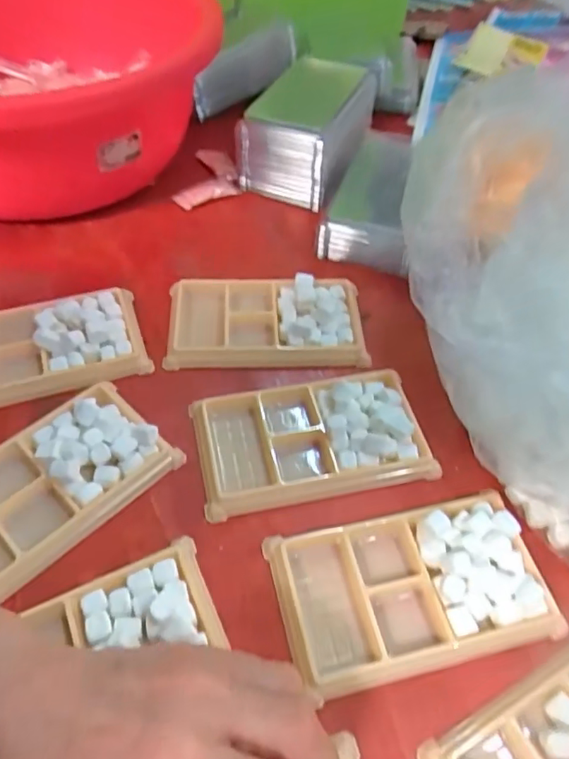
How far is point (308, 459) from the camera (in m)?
0.318
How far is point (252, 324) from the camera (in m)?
0.372
